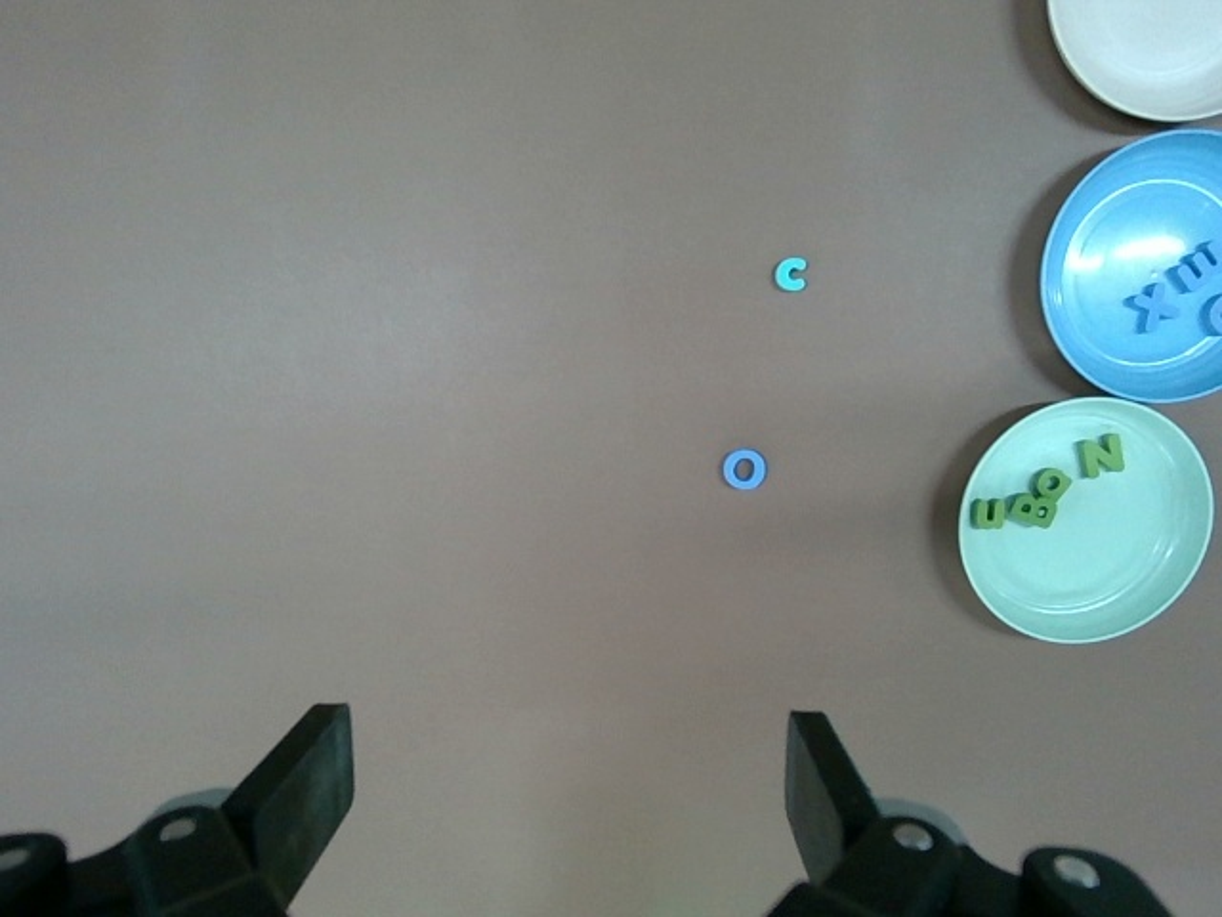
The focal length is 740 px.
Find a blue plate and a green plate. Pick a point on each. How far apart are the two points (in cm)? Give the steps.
Blue plate: pixel (1131, 276), depth ~ 56.5 cm
Green plate: pixel (1079, 568), depth ~ 60.0 cm
Gap across the image ~ 23.1 cm
Depth gap = 60.0 - 56.5 = 3.5 cm
Straight-line distance = sqrt(gap across the image**2 + depth gap**2) = sqrt(23.1**2 + 3.5**2) = 23.4 cm
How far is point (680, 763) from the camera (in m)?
0.64
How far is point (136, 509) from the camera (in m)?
0.62
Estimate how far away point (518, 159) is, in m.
0.57
